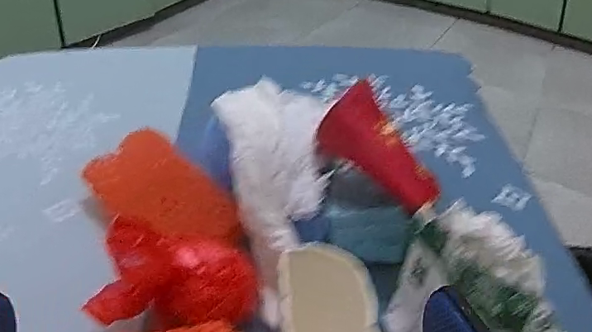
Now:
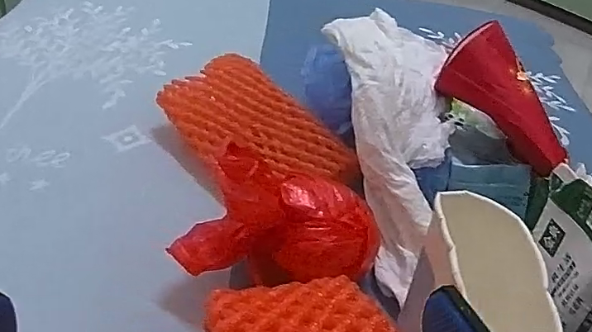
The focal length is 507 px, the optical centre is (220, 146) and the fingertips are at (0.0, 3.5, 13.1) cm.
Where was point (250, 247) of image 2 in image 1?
[152, 299]
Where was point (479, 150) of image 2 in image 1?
[364, 195]
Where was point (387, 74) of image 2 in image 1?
[261, 142]
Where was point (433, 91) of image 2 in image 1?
[313, 149]
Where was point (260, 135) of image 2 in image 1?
[166, 202]
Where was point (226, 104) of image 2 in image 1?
[138, 176]
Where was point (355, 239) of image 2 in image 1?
[233, 288]
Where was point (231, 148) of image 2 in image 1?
[118, 223]
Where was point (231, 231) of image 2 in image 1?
[127, 290]
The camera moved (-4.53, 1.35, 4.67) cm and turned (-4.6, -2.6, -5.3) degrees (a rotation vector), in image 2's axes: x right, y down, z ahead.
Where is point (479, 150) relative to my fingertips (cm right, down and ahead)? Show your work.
In image 1: (364, 195)
Lens distortion: too large to triangulate
Depth by eye ≈ 24.3 cm
Right of the camera ≈ 13.7 cm
Down from the camera ≈ 0.2 cm
Offset = (right, down, depth) - fingertips = (13.7, 0.2, 24.3) - (0.0, 3.5, 13.1) = (13.7, -3.3, 11.2) cm
Would the fingertips close on that exact spot? no
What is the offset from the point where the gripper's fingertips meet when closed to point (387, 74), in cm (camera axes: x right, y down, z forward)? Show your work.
In image 1: (261, 142)
Lens distortion: too large to triangulate
Depth by eye ≈ 24.4 cm
Right of the camera ≈ 8.4 cm
Down from the camera ≈ -3.6 cm
Offset = (right, down, depth) - fingertips = (8.4, -3.6, 24.4) - (0.0, 3.5, 13.1) = (8.4, -7.1, 11.3) cm
Would the fingertips close on that exact spot? no
